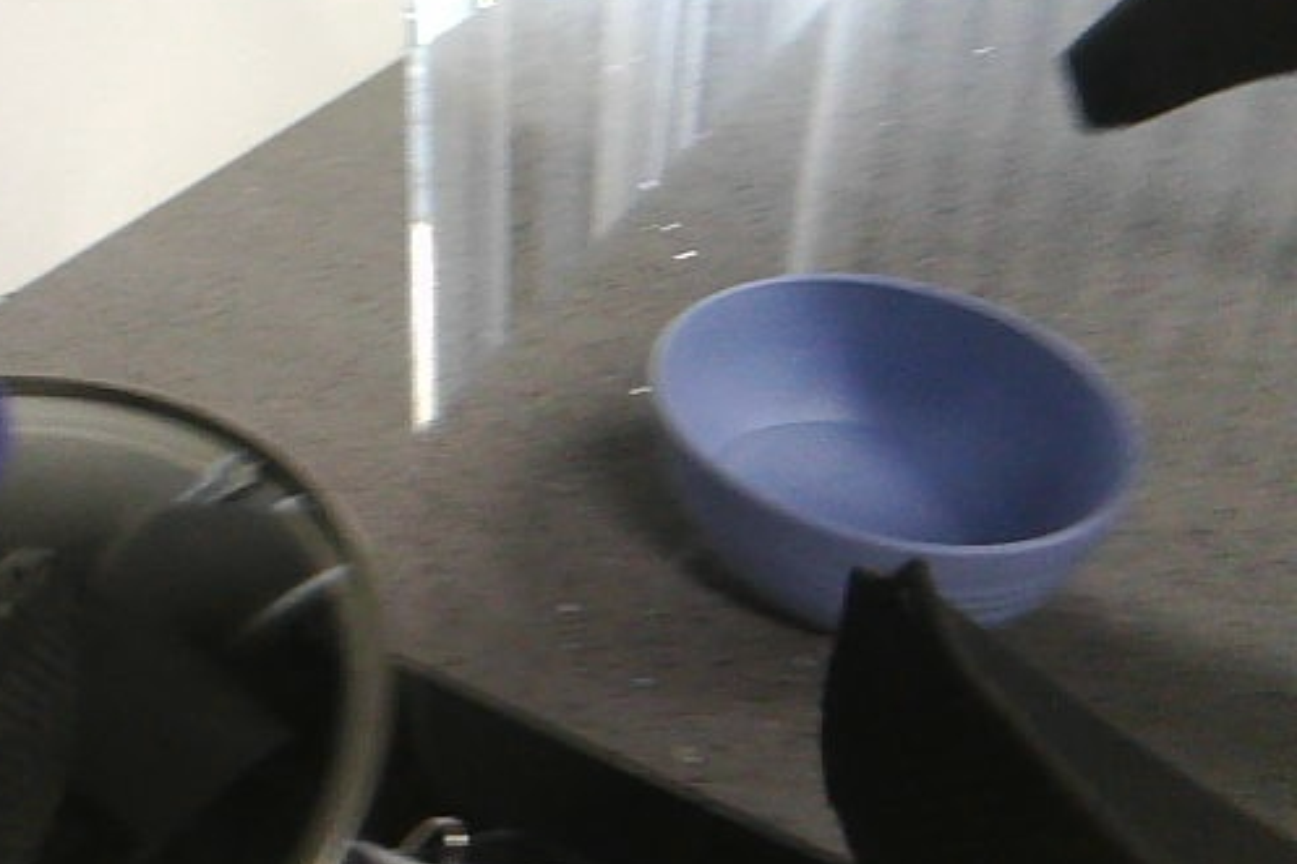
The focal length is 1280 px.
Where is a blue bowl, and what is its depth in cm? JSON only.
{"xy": [859, 421], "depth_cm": 47.0}
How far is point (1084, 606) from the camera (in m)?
0.420
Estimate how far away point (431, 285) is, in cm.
58.0
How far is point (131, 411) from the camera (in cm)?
27.2
